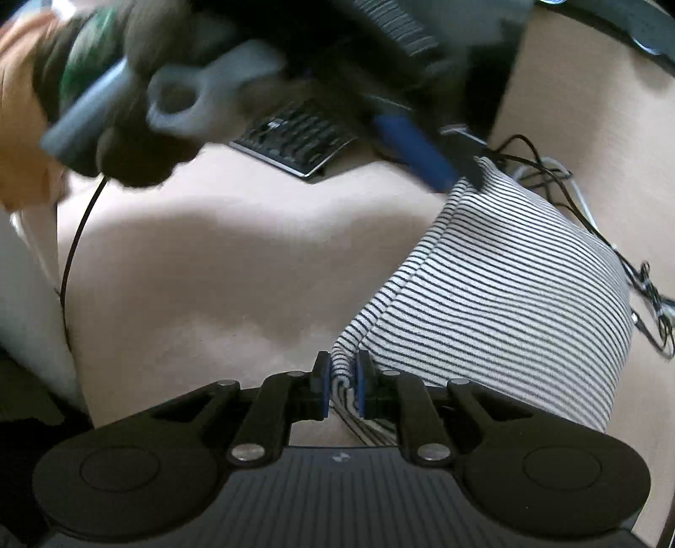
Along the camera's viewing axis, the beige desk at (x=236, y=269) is 8.4 in out.
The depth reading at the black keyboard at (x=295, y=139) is 12.6 in.
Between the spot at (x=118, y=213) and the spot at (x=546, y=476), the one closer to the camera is the spot at (x=546, y=476).
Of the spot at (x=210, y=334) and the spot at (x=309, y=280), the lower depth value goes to the spot at (x=210, y=334).
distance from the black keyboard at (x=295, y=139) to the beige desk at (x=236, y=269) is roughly 7.4 in
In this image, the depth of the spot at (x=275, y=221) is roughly 10.1 in.
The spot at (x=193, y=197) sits 10.4 in from the camera.
